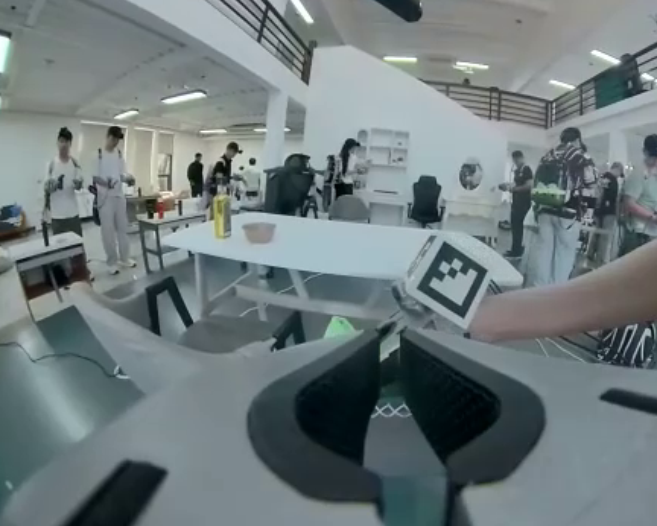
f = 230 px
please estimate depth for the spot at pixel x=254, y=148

~500.3 cm.

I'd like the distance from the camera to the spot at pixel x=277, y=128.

~322.0 cm.

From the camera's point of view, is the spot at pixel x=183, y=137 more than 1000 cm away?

No.

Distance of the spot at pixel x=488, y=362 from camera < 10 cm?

Yes.

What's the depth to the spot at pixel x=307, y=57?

~330.0 cm.

